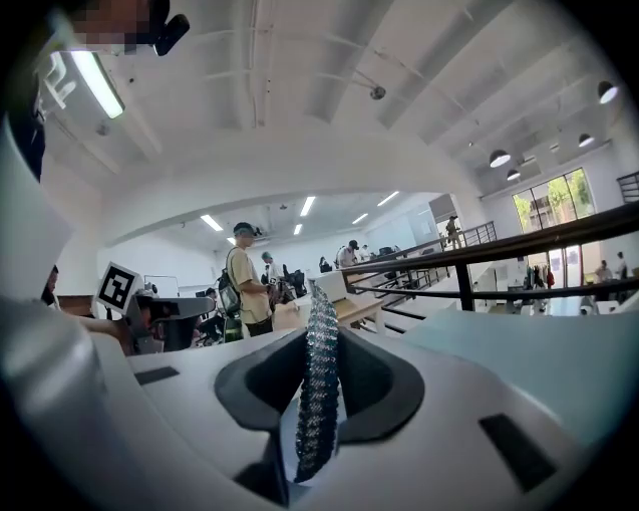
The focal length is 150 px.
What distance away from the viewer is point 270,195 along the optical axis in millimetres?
1898

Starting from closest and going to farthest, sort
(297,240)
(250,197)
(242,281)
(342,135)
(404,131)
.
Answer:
1. (242,281)
2. (250,197)
3. (342,135)
4. (404,131)
5. (297,240)

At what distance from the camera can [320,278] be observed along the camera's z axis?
1.362 metres

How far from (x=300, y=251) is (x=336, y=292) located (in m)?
4.767

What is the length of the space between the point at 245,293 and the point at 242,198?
1263 millimetres

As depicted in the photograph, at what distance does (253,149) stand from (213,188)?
85.1 cm

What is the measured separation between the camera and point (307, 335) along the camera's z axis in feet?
0.311

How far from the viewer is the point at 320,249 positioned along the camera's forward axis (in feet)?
20.525

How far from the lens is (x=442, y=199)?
4130 mm

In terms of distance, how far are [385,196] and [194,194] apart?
5.597 meters

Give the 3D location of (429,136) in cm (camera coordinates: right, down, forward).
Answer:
(300.5, -327.1, 291.8)

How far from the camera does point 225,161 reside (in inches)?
69.93

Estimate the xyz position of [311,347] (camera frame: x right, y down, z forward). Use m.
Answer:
(-0.005, 0.060, 0.090)

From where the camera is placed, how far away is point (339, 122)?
2.429 metres

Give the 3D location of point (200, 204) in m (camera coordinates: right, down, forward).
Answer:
(-1.549, -0.660, 1.619)

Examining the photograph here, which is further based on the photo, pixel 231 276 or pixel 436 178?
pixel 436 178

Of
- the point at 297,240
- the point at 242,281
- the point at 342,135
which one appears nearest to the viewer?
the point at 242,281

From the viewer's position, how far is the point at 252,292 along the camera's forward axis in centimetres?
124.8

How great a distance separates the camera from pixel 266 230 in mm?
5785

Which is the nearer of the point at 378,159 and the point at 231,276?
the point at 231,276

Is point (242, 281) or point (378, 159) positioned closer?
point (242, 281)

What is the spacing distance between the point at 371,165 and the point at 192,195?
2930 mm

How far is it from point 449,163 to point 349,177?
4.220 metres
